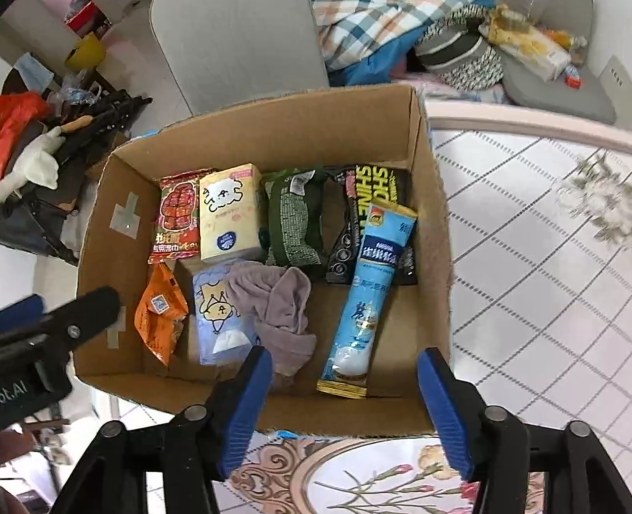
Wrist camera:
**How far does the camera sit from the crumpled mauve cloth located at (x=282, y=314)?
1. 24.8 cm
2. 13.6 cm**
1. 24.8 cm

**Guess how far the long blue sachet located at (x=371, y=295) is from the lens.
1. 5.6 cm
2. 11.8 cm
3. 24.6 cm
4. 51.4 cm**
3. 24.6 cm

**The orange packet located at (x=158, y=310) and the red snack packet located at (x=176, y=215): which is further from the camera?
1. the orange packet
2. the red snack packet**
2. the red snack packet

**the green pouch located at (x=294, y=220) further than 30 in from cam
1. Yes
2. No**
2. No

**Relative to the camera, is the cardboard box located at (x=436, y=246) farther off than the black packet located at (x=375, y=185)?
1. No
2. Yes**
1. No

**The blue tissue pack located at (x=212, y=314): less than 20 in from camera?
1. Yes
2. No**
1. Yes

